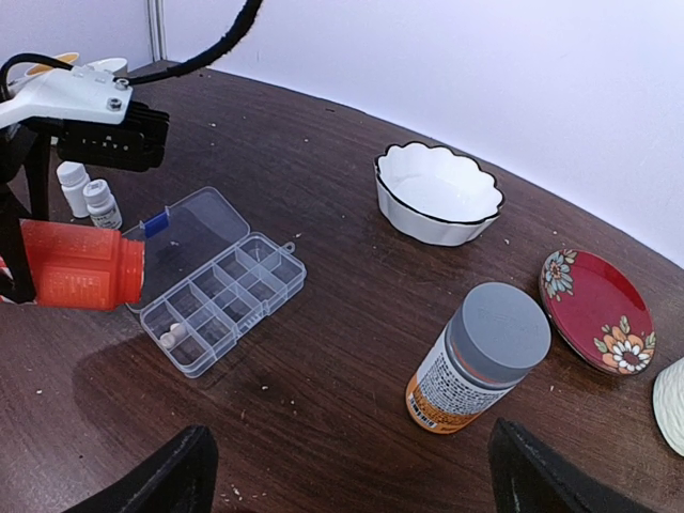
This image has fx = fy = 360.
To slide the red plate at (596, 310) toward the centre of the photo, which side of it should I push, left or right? right
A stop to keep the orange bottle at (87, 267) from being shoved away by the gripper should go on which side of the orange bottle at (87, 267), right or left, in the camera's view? left
